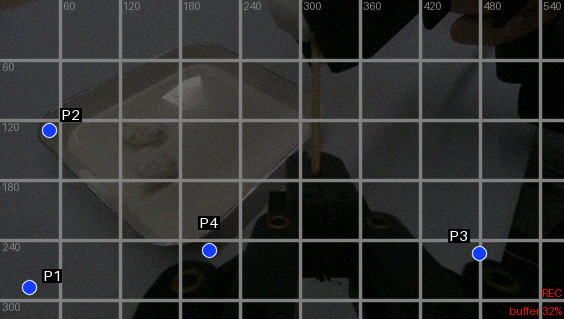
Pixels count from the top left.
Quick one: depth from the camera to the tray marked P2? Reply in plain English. The tray marked P2 has a depth from the camera of 18.8 cm.
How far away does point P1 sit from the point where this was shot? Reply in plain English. From where the picture was taken, point P1 is about 14.2 cm away.
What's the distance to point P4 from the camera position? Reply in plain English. In this image, the depth of point P4 is roughly 15.8 cm.
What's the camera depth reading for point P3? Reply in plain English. Looking through the camera, point P3 is about 16.3 cm away.
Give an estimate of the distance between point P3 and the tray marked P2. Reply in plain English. As the crow flies, point P3 to the tray marked P2 is 27.6 cm.
